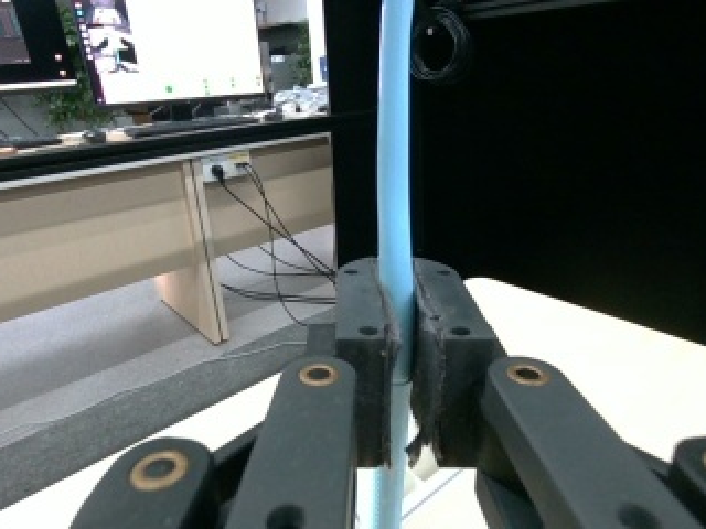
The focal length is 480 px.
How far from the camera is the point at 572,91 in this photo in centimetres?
102.0

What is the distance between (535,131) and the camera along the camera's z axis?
1.11 meters

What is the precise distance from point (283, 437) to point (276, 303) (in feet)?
6.43

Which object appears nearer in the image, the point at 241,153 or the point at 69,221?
the point at 69,221

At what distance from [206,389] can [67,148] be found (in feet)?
2.97

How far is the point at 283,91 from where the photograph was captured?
1.91 m

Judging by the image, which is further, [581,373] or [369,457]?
[581,373]

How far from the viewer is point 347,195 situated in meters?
1.46

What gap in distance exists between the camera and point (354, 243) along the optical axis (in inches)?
60.43

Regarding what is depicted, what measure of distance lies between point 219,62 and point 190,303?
2.881 feet

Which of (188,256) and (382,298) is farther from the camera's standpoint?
(188,256)

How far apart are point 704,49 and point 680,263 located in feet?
1.29

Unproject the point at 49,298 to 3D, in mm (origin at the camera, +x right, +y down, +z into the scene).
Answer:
(-840, 95, 1321)

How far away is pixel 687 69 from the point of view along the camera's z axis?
2.804 ft

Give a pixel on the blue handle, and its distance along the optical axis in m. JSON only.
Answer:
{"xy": [396, 166], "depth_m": 0.096}

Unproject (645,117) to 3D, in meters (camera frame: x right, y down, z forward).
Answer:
(0.570, -0.286, 0.925)

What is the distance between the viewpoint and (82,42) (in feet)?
4.73

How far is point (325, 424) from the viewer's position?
0.198 feet
